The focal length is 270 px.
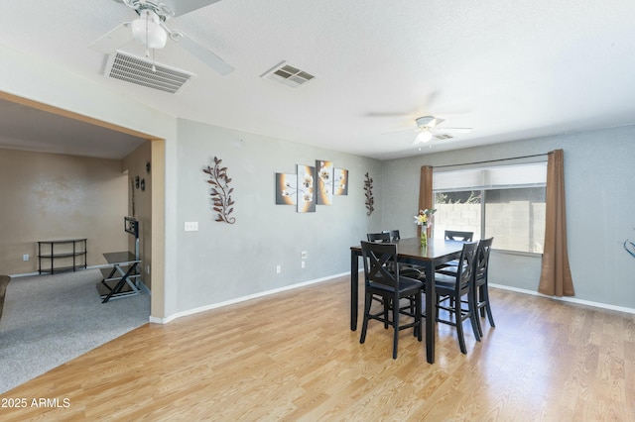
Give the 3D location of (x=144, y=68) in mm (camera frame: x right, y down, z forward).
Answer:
(-1336, -1099, 2092)

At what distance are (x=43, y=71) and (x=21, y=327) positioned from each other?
9.16ft

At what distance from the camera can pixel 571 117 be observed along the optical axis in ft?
10.6

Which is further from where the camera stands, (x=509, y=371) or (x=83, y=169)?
(x=83, y=169)

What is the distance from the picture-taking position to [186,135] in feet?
11.1

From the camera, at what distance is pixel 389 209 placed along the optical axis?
6047 mm

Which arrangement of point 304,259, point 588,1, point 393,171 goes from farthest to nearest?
point 393,171, point 304,259, point 588,1

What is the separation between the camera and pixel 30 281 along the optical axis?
191 inches

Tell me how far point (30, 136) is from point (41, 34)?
3.84m

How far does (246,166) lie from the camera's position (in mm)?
3951

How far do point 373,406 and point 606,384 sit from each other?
1.83 metres

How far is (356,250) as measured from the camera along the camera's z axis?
298cm

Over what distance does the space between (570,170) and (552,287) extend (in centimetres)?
171

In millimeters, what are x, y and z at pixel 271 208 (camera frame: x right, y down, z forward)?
(-725, -39, 4262)

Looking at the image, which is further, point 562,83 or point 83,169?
point 83,169

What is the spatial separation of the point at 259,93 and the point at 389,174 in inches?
162

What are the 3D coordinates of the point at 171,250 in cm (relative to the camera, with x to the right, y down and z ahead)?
(-175, 47, 325)

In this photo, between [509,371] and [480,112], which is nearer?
[509,371]

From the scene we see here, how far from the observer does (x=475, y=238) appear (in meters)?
4.80

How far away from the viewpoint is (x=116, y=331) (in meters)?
2.94

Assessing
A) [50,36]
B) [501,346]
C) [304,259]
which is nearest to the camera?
[50,36]

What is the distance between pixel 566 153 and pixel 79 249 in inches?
363

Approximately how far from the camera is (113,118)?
101 inches
